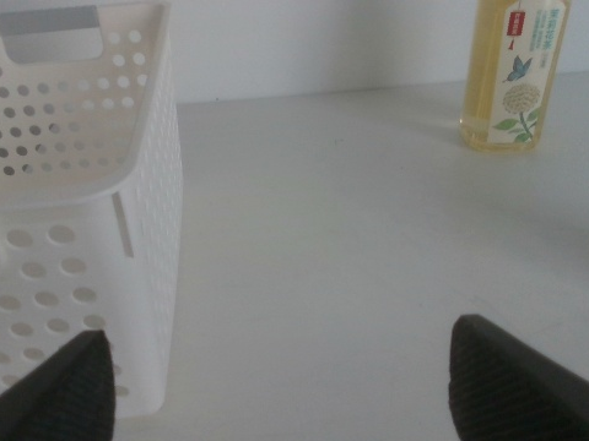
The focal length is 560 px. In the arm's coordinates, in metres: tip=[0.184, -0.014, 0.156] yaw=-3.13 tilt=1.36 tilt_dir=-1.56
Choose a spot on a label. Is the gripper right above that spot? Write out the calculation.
Label: pixel (534, 60)
Going straight down, the gripper lands: below the image
Error right in the image ≈ 0.198 m
Error up in the image ≈ 0.339 m
Image right, in the arm's axes = (cos(yaw), sin(yaw)) = (cos(-3.13), sin(-3.13)) = (-1.000, -0.012)
Image up, in the arm's axes = (-sin(yaw), cos(yaw)) = (0.012, -1.000)
Move = error right × image right + error up × image up = 0.198 × (-1.000, -0.012) + 0.339 × (0.012, -1.000) = (-0.194, -0.341) m
New position = tip + move = (0.184, -0.014) + (-0.194, -0.341) = (-0.010, -0.355) m
Length of the move = √((-0.194)² + (-0.341)²) = 0.392 m
Lined up (within 0.02 m)? 0.392 ≥ 0.02, so no
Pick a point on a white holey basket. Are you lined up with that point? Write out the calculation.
White holey basket: pixel (30, 161)
Going straight down, the gripper lands: below the image
Error right in the image ≈ -0.199 m
Error up in the image ≈ 0.323 m
Image right, in the arm's axes = (cos(yaw), sin(yaw)) = (cos(-3.13), sin(-3.13)) = (-1.000, -0.012)
Image up, in the arm's axes = (-sin(yaw), cos(yaw)) = (0.012, -1.000)
Move = error right × image right + error up × image up = -0.199 × (-1.000, -0.012) + 0.323 × (0.012, -1.000) = (0.203, -0.321) m
New position = tip + move = (0.184, -0.014) + (0.203, -0.321) = (0.387, -0.335) m
Length of the move = √(0.203² + (-0.321)²) = 0.380 m
Lined up (within 0.02 m)? 0.380 ≥ 0.02, so no
